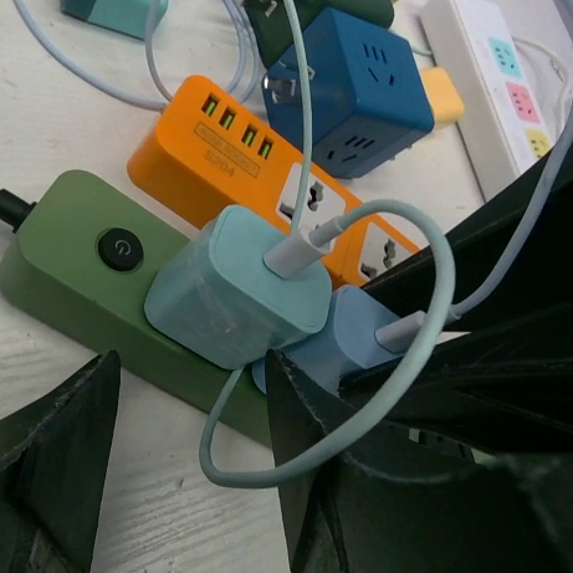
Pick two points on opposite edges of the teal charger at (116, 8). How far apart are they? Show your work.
True size ≈ 3.9 cm
Opposite edges: (61, 8), (148, 8)
Apparent size = 148 - 61 = 87 px
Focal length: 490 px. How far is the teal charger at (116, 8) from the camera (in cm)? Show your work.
Distance = focal length · true size / apparent size = 490 · 3.9 / 87 = 22.0 cm
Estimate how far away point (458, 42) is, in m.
0.373
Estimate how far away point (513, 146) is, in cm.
35.1
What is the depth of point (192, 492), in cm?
18.3
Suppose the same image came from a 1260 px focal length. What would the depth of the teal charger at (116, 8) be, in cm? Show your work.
Distance = focal length · true size / apparent size = 1260 · 3.9 / 87 = 56.5 cm
